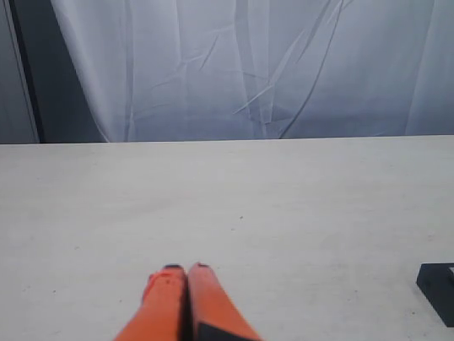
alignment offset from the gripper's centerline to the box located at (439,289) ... right by 219 millimetres and down by 141 millimetres
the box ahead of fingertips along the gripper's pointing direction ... 206 millimetres
